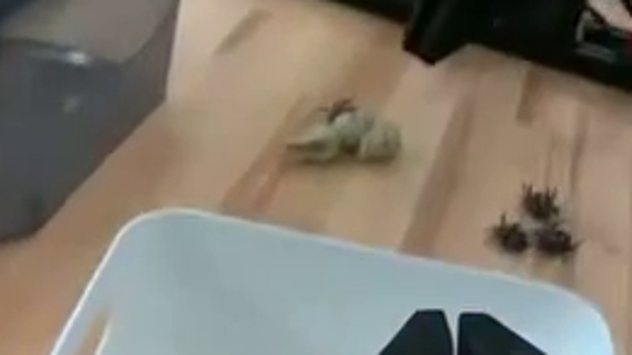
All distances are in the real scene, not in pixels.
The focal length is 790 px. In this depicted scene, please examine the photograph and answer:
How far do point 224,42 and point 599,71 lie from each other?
295mm

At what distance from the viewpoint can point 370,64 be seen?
59.4 centimetres

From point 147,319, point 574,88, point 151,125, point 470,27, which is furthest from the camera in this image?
point 574,88

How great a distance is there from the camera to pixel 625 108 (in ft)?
1.952

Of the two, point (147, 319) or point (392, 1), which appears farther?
point (392, 1)

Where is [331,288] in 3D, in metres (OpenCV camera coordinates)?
(0.007, 0.046, 0.329)

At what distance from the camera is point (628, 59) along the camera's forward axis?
618mm

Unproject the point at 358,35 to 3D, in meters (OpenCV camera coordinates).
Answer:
(0.035, -0.112, 0.625)

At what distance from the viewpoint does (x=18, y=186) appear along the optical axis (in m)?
0.388

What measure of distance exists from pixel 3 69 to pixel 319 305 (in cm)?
30.5

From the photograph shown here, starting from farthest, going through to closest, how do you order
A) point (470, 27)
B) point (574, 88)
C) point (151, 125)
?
1. point (574, 88)
2. point (151, 125)
3. point (470, 27)

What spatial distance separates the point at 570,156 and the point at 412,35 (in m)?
0.172

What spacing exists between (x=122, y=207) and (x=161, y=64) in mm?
107

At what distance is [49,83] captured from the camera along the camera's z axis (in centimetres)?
52.3

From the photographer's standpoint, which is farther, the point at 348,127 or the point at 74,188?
the point at 348,127

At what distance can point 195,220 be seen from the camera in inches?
12.63

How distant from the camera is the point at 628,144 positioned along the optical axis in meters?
0.555

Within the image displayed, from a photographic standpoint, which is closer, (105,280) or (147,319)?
(105,280)

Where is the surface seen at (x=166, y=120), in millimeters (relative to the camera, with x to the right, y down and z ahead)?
(-92, -35, 505)

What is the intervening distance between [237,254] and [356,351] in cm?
7.0

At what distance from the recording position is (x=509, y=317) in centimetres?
31.8

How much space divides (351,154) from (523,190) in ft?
0.370

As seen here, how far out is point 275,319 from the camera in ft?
1.130
